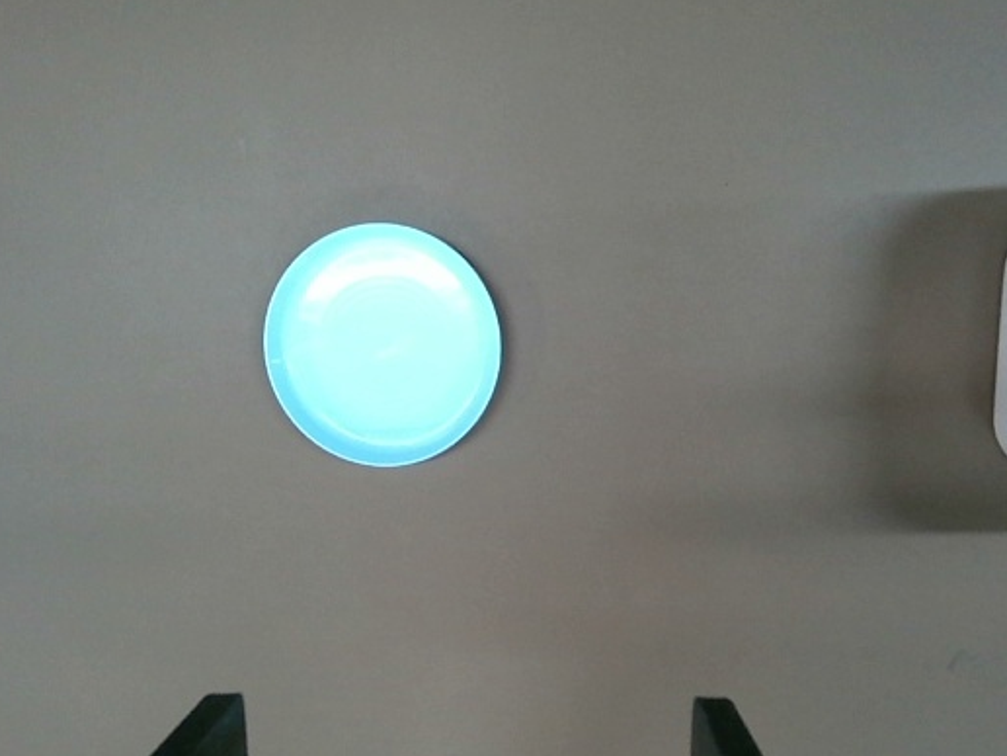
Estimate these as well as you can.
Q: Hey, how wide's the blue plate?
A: 18.5 cm
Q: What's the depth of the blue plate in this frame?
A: 59.4 cm
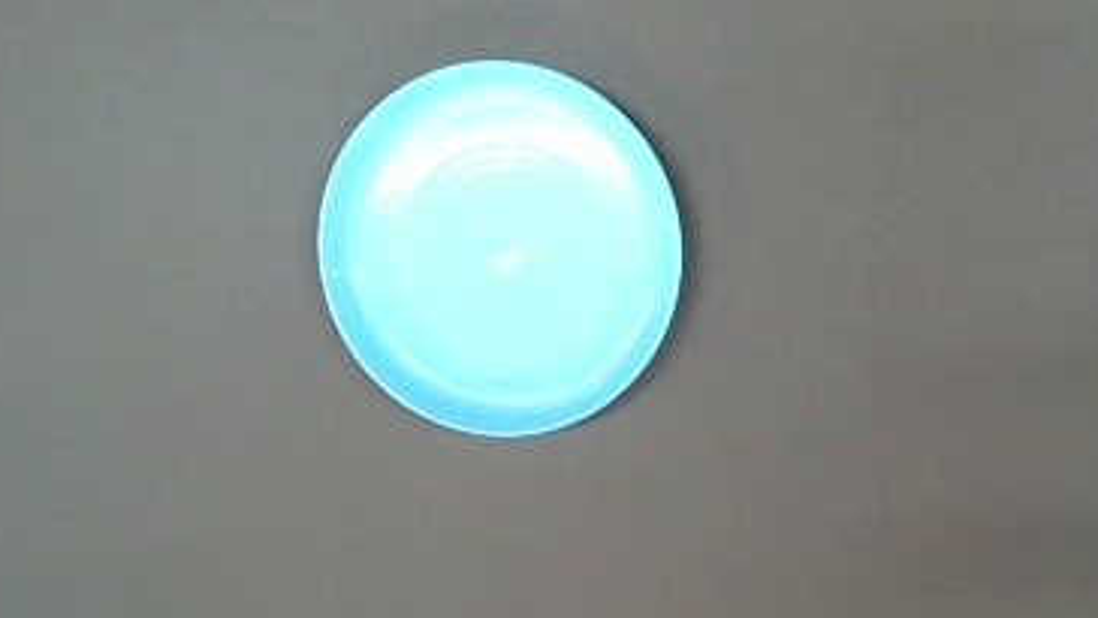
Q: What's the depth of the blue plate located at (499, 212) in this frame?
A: 59.5 cm
